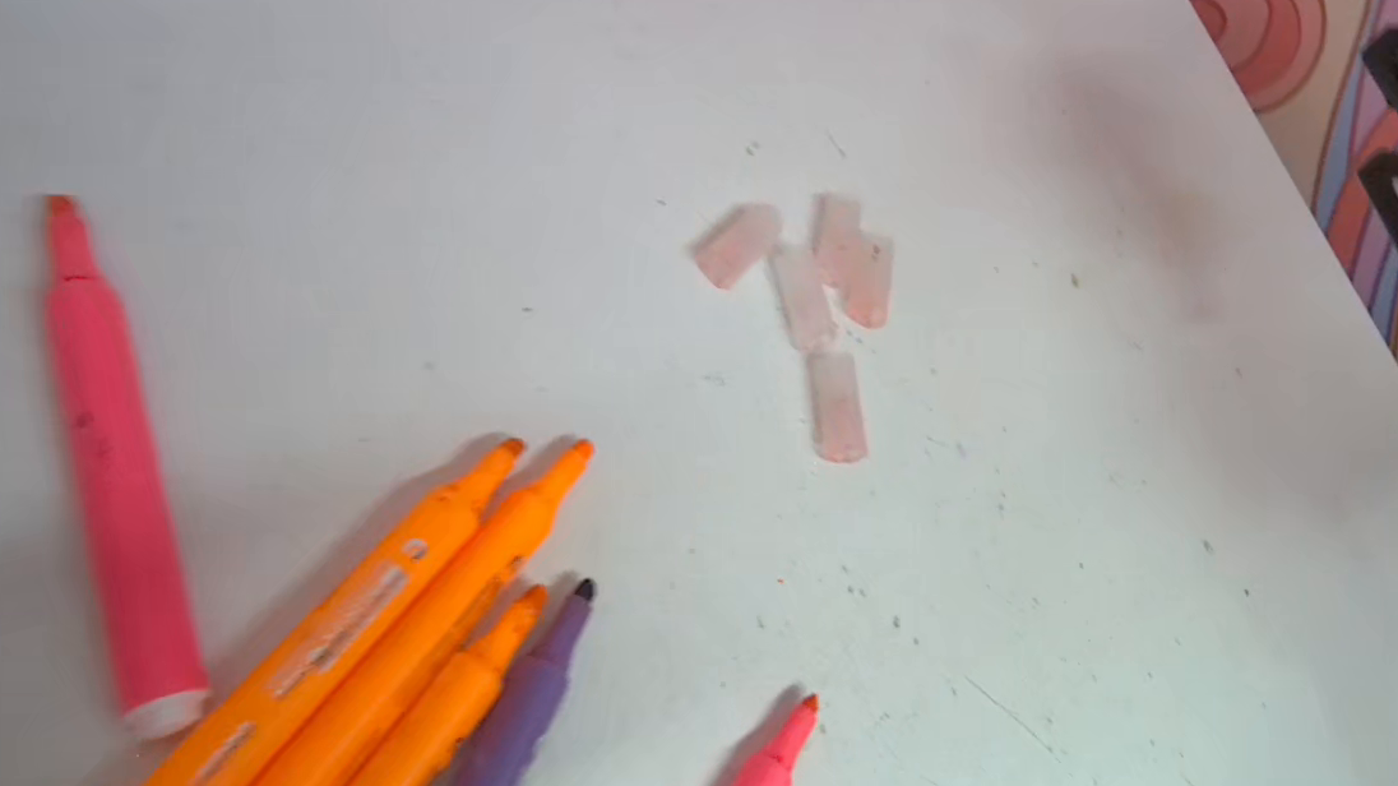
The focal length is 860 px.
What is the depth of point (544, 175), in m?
0.29
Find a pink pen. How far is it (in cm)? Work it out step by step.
Position in the image: (134, 555)
Opposite edges: (63, 197), (170, 732)
Size in pixels = √((170 − 63)² + (732 − 197)²) = 546 px
Real size ≈ 12.3 cm
Distance = focal length × real size ÷ size in pixels = 860 × 12.3 ÷ 546 = 19.4 cm
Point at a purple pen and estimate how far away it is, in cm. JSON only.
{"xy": [491, 763], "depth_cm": 20.5}
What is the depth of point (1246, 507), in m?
0.44
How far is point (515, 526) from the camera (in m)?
0.23
